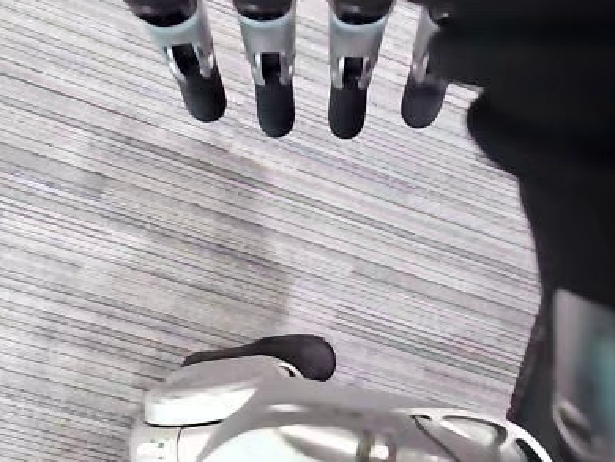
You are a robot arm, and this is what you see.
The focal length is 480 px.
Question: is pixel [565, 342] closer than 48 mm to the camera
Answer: No

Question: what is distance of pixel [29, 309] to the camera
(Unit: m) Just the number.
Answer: 0.562

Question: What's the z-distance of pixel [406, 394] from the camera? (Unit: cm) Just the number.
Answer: 60.3

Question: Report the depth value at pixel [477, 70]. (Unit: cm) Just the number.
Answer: 6.2

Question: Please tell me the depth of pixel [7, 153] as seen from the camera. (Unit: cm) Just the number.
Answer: 56.2

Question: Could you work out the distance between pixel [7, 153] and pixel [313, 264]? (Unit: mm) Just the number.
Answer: 373

